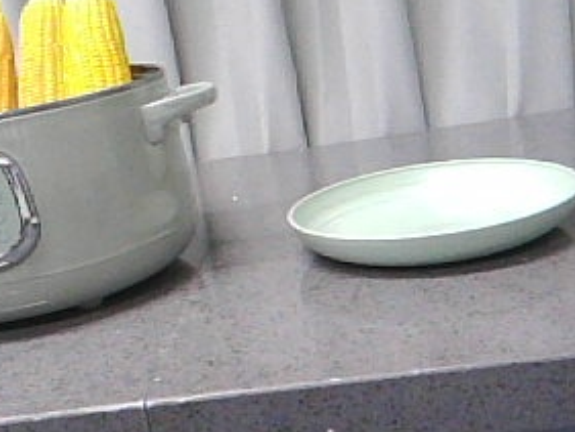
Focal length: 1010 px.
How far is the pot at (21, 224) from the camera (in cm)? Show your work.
Physical size ≈ 12.4 cm
Opposite edges: (3, 113), (37, 315)
Size in the image = sqrt((37 - 3)^2 + (315 - 113)^2) = 205 px
Depth = focal length * physical size / size in the image = 1010 * 12.4 / 205 = 61.1 cm
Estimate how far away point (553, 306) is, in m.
0.544
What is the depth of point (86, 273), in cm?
62.7
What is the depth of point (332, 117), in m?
1.100
